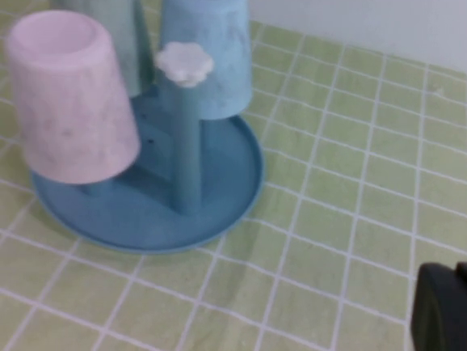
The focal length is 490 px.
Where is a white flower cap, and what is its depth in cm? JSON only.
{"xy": [184, 63], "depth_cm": 28.3}
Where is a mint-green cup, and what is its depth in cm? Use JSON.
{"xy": [98, 11], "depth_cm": 32.3}
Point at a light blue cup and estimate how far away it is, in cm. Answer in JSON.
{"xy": [206, 40], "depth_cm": 32.9}
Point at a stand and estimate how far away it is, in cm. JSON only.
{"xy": [230, 169], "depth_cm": 42.2}
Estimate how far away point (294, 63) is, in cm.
54.4
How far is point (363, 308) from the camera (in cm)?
35.8
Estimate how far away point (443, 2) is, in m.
0.528
